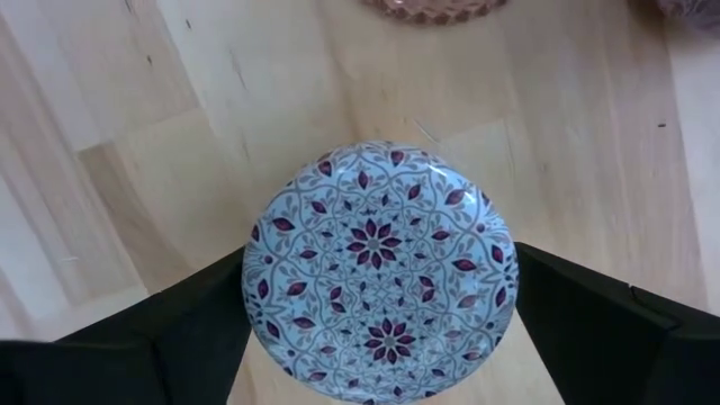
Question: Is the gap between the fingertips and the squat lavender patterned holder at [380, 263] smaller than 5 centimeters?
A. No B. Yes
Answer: B

